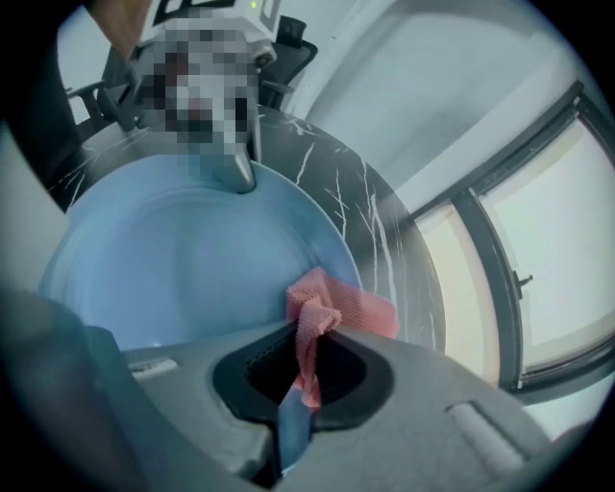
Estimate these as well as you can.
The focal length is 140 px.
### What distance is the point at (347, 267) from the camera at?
137 millimeters

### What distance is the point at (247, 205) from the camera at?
124 millimeters

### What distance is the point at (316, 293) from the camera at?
119 millimeters

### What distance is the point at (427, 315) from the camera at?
213 millimeters

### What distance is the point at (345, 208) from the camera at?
221 millimeters

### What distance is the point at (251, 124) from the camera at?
112 millimeters

